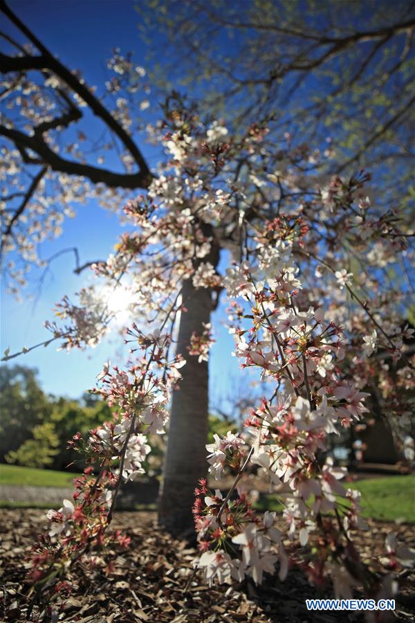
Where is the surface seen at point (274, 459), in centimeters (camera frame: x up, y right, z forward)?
(-49, 22, 116)

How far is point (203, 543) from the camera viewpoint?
1057 mm

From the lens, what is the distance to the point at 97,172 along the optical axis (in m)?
4.38

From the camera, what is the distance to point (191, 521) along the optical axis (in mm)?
2934

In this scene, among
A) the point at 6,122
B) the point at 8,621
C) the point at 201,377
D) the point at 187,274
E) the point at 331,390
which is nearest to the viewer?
the point at 331,390

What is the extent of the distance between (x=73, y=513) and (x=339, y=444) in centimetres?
1579

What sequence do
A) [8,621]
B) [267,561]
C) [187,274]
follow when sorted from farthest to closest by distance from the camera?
[187,274]
[8,621]
[267,561]

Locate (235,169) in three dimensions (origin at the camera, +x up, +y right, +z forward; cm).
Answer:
(121, 24, 297)

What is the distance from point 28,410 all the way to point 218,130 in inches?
678

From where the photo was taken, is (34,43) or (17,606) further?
(34,43)

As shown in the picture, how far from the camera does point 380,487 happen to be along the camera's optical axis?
6.20 m

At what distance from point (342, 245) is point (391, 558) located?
7.13 ft

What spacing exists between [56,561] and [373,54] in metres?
6.80

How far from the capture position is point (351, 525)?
1.02 metres

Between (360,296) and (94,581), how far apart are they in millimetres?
3307

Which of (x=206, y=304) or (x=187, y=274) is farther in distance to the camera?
(x=206, y=304)

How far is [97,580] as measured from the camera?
1.93 m

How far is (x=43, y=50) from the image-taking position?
3.96 metres

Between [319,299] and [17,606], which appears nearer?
[17,606]

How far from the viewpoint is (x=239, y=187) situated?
1972mm

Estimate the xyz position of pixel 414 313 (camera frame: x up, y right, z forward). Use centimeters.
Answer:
(-2, 248, 415)

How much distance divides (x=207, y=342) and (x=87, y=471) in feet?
3.22

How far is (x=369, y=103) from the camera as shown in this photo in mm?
5543
